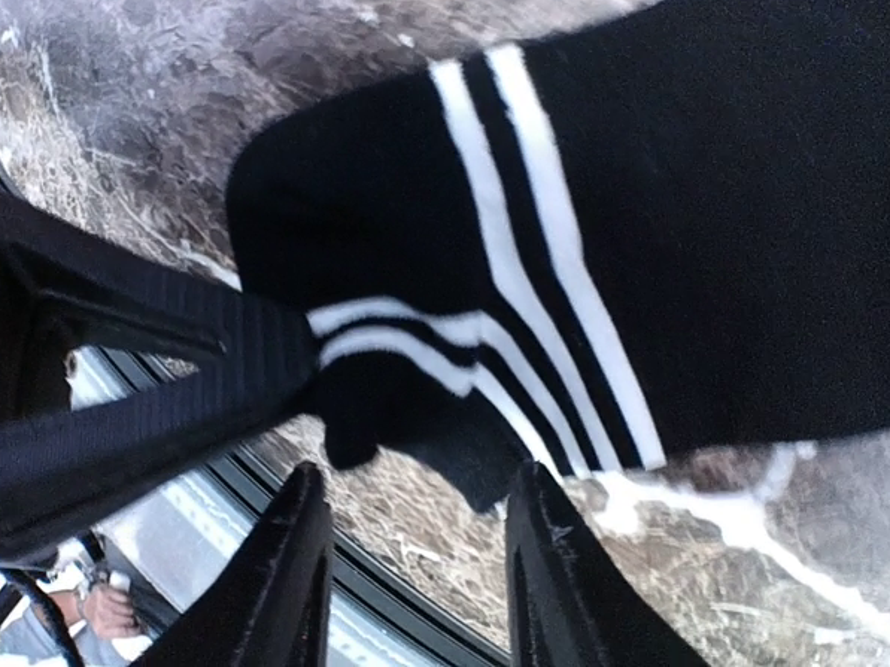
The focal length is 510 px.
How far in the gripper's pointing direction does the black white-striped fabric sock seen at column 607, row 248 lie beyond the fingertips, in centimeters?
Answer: 2.0
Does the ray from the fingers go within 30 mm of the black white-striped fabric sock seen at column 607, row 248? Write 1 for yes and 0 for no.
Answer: 0
